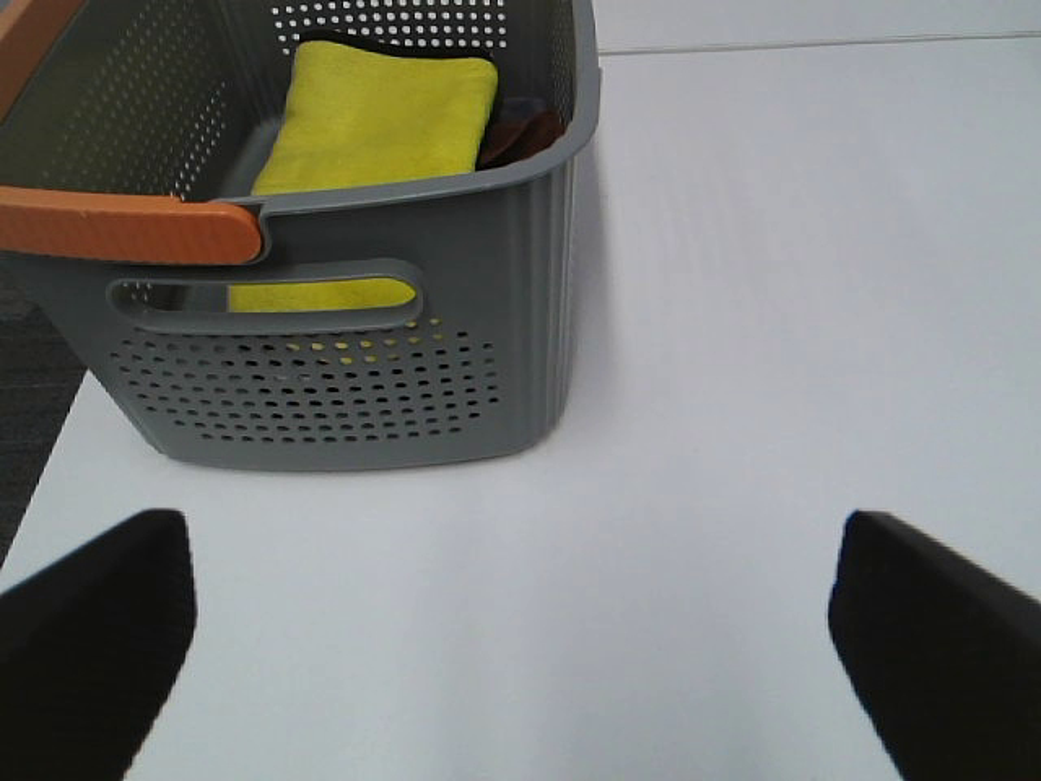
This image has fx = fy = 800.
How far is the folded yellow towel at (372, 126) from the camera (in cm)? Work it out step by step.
Physical span ≈ 13.3 cm
Endpoints: (285, 117), (483, 139)
Span in the image = √((483 - 285)² + (139 - 117)²) = 199 px
Depth = focal length × physical span / span in the image = 800 × 13.3 / 199 = 53.5 cm
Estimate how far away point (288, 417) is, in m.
0.361
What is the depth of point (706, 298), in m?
0.466
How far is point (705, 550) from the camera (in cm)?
36.8
